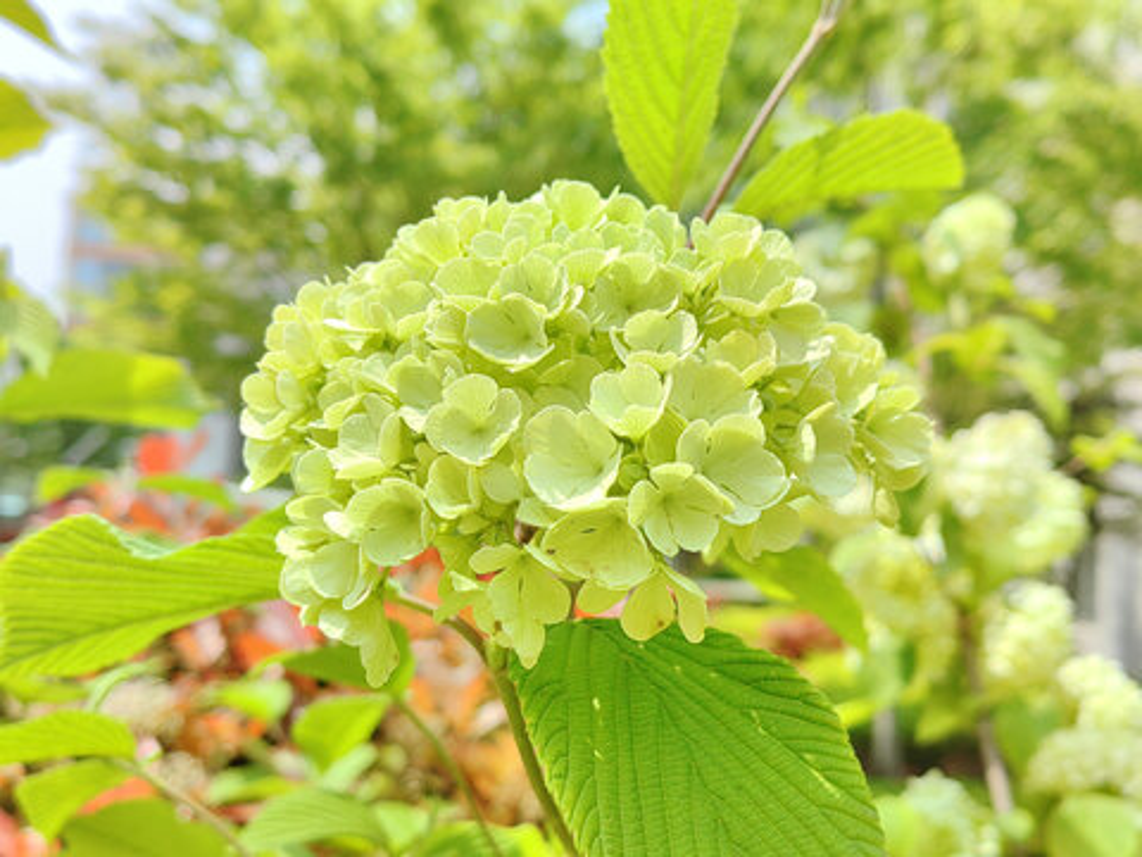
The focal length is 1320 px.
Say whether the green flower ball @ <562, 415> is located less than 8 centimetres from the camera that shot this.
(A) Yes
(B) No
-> (B)
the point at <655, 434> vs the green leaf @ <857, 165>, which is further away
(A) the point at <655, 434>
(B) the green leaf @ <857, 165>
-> (B)
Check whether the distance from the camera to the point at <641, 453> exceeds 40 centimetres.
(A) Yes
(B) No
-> (B)
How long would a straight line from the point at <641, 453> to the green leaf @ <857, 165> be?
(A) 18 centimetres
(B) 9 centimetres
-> (B)
